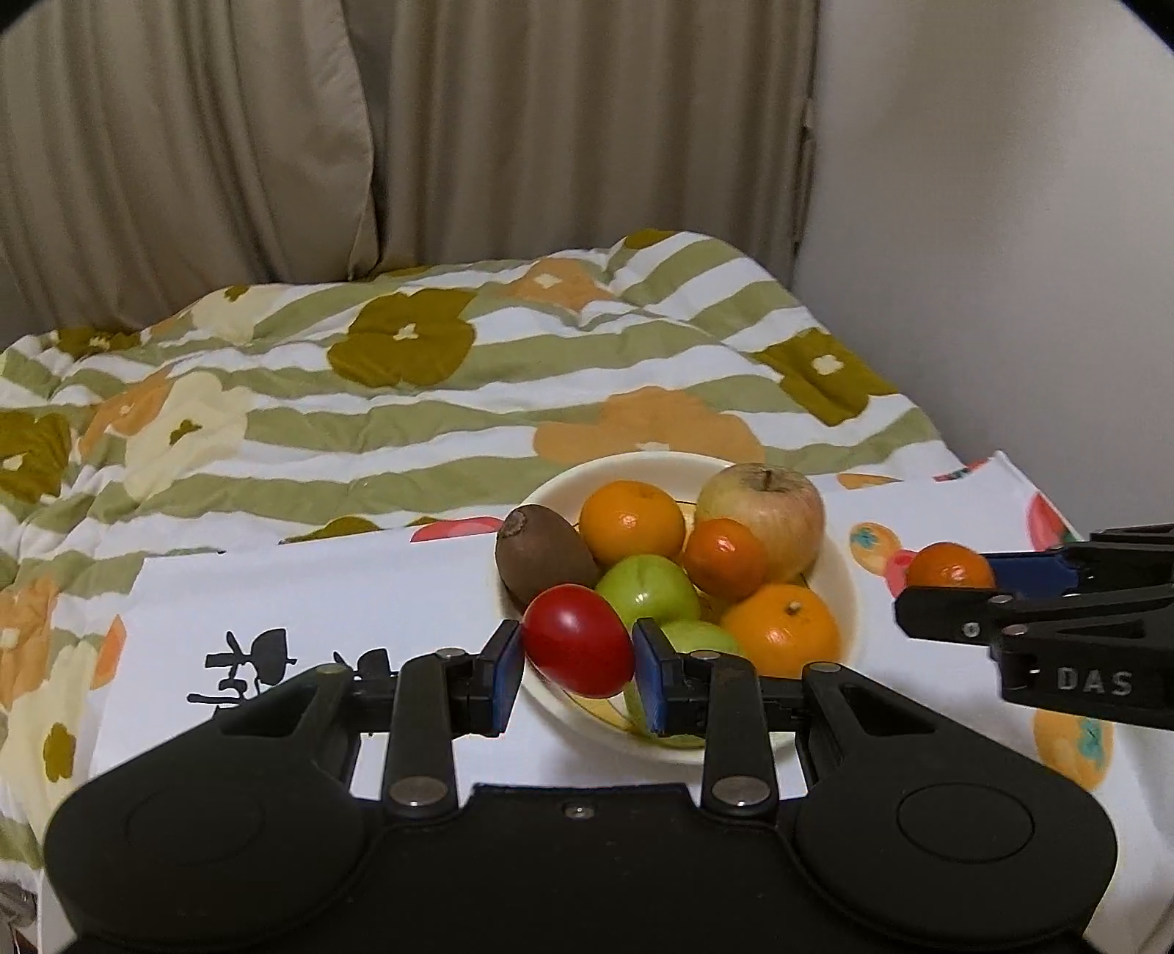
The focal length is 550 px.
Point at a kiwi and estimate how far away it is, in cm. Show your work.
Pixel: (543, 553)
Endpoints: (497, 567), (582, 537)
Size in pixels = sqrt((582 - 497)**2 + (567 - 537)**2) = 90 px
Actual size ~ 4.5 cm
Depth = focal length * actual size / size in pixels = 550 * 4.5 / 90 = 27.5 cm
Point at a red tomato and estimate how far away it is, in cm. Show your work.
Pixel: (579, 641)
Endpoints: (535, 598), (623, 687)
Size in pixels = sqrt((623 - 535)**2 + (687 - 598)**2) = 125 px
Actual size ~ 3.4 cm
Depth = focal length * actual size / size in pixels = 550 * 3.4 / 125 = 15.0 cm
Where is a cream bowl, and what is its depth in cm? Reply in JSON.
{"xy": [843, 587], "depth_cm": 27.8}
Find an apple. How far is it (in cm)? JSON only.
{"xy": [763, 514], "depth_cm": 26.6}
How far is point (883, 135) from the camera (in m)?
0.815
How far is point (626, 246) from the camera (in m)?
1.087
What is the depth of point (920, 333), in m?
0.910
